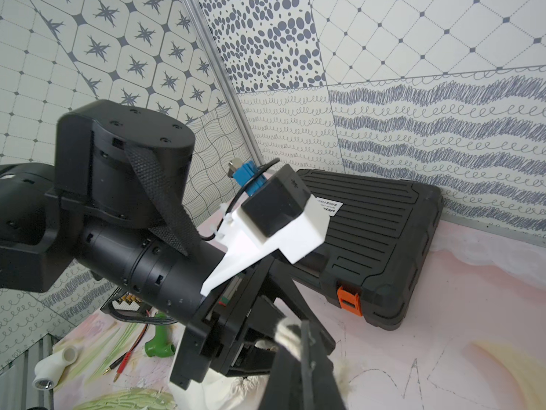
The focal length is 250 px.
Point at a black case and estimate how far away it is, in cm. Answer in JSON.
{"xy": [370, 256], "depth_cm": 40.3}
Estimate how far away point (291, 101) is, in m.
0.662
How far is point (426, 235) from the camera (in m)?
0.421
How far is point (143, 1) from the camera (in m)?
0.618
